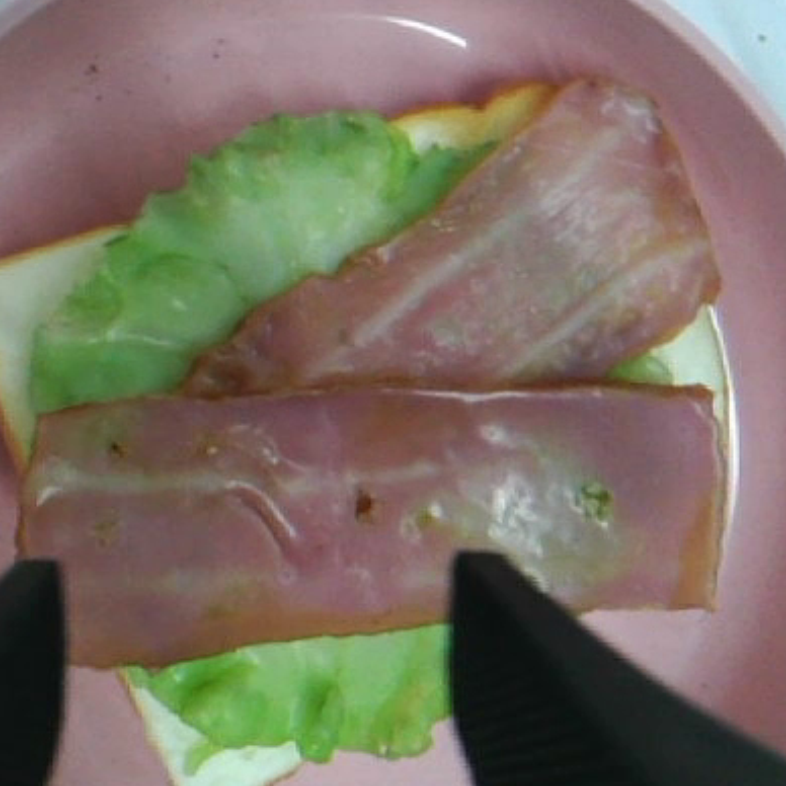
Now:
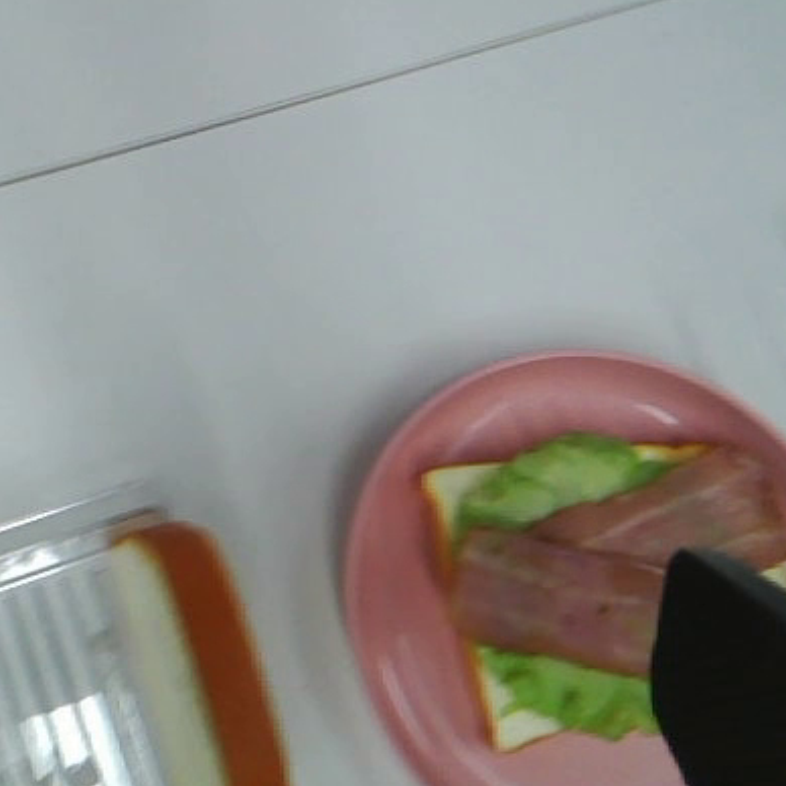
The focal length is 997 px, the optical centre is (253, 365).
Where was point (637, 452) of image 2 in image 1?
[405, 136]
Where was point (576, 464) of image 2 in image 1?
[278, 195]
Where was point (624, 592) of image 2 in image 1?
[406, 455]
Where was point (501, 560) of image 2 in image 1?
[130, 463]
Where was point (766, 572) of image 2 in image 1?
[679, 336]
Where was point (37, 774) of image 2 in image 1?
out of view
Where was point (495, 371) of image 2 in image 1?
[41, 0]
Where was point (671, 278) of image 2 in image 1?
out of view
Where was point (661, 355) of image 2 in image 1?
out of view
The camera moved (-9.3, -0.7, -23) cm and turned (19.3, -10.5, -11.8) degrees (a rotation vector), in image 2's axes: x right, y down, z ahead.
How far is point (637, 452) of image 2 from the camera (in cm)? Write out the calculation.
In image 1: (405, 136)
Lens distortion: small
Corrected for the turn = (405, 136) rotated by (-19.3, 10.5, 11.8) degrees = (607, 529)
Parallax in y = 529 - 452 = 77 px
Pixels from centre = 529 - 365 = 164 px
Depth = (focal length * move down - pixels from centre * move ahead) / parallax = (997 * (-0.7) - 164 * (-23)) / 77 = (-697.9 - (-3772)) / 77 = 3074.1 / 77 = 39.9 cm
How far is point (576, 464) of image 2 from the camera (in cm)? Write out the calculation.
In image 1: (278, 195)
Lens distortion: small
Corrected for the turn = (278, 195) rotated by (-19.3, 10.5, 11.8) degrees = (464, 561)
Parallax in x = 464 - 576 = -112 px
Pixels from centre = 464 - 253 = 211 px
Depth = (focal length * move right - pixels from centre * move ahead) / parallax = (997 * (-9.3) - 211 * (-23)) / (-112) = (-9272.1 - (-4853)) / (-112) = -4419.1 / (-112) = 39.5 cm
